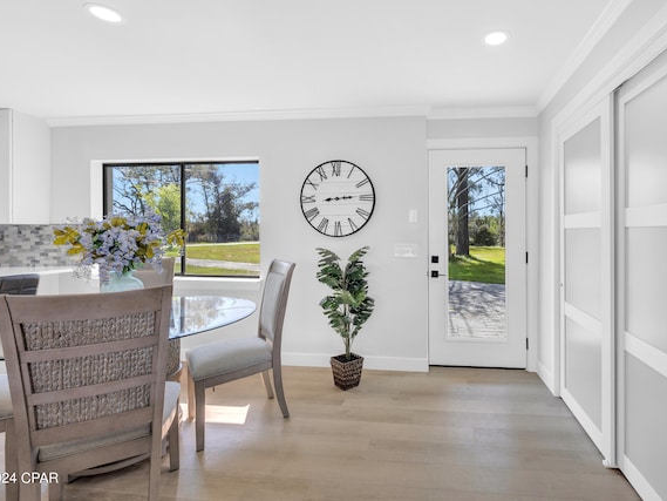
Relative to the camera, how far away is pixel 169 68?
2829 mm

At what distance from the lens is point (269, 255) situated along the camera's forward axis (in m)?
3.86

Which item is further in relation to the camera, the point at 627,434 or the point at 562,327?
the point at 562,327

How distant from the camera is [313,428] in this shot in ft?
8.45

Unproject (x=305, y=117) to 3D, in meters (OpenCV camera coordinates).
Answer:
(-0.25, -1.21, 3.75)

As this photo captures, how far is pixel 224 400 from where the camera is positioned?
3041mm

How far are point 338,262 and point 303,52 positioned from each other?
1.81 meters

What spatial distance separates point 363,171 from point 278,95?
0.96 metres

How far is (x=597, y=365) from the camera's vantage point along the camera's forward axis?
2332 millimetres

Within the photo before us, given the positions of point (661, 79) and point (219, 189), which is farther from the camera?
point (219, 189)

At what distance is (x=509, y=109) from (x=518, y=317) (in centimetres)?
184

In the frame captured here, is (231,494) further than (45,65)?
No

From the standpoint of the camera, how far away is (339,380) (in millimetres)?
3215

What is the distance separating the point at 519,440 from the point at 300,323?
80.8 inches

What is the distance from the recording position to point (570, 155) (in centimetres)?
277

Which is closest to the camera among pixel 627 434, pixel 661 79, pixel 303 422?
pixel 661 79

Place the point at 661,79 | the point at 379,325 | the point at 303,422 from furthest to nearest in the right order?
the point at 379,325, the point at 303,422, the point at 661,79

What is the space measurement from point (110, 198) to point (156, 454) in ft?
11.4

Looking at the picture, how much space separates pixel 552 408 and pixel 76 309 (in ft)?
9.55

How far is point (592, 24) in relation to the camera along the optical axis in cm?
215

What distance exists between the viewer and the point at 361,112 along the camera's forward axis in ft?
11.9

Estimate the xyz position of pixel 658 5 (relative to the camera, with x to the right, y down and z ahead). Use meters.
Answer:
(1.32, -1.00, 1.62)

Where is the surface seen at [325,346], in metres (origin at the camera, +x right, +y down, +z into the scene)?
(-0.07, 0.88, 3.78)
